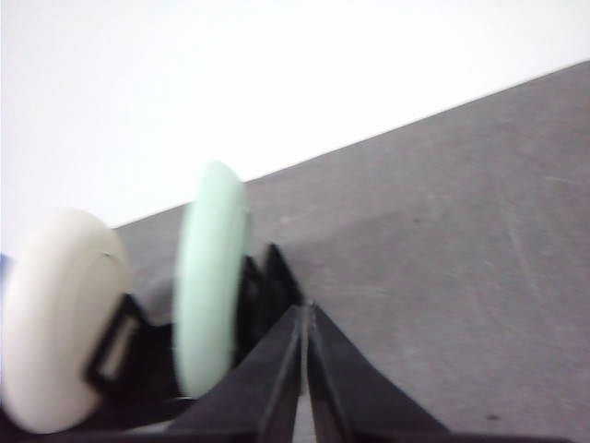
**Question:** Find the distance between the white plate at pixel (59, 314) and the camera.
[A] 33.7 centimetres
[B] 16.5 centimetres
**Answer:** A

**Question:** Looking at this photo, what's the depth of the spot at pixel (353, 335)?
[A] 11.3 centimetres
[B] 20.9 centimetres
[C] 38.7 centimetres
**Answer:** C

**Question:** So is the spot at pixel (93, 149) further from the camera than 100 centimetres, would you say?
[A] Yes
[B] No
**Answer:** B

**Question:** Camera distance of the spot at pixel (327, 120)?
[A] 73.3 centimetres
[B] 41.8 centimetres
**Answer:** A

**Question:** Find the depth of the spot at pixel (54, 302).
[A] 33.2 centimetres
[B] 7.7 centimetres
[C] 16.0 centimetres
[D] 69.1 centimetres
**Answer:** A

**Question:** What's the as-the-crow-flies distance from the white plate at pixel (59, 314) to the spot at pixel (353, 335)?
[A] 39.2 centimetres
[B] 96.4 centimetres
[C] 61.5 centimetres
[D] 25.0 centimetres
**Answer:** D

